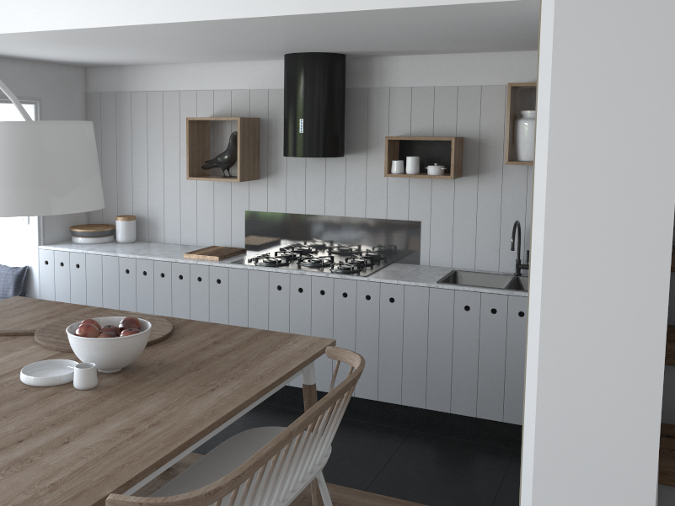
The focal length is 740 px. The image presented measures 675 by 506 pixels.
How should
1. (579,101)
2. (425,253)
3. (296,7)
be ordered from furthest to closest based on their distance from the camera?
1. (425,253)
2. (296,7)
3. (579,101)

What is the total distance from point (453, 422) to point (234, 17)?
2.71m

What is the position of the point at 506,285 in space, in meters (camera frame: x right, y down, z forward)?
(0.99, 0.19, 4.45)

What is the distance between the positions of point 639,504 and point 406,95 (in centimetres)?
403

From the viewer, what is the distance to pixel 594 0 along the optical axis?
108 centimetres

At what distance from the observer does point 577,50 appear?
1.10 metres

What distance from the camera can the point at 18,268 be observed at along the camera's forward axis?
5664 mm

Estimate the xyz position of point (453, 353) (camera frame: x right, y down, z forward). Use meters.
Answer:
(0.68, 0.59, 4.49)

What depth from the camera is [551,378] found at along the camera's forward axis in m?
1.19

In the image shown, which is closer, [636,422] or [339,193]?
[636,422]

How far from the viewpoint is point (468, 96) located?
4792 millimetres

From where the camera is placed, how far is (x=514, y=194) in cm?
478

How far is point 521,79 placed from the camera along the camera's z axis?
15.3 feet

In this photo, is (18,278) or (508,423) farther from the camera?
(18,278)

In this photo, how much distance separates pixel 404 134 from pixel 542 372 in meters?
3.92

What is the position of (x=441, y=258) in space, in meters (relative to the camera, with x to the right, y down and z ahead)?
(0.69, 0.03, 5.02)

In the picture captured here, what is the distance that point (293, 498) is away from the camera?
8.29ft

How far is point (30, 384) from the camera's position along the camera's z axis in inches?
103

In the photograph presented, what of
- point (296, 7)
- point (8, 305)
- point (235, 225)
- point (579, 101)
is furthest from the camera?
point (235, 225)

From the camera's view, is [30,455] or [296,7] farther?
[296,7]

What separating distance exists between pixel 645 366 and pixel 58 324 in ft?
9.21

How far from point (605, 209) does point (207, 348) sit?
225 centimetres

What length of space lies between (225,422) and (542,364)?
145 centimetres
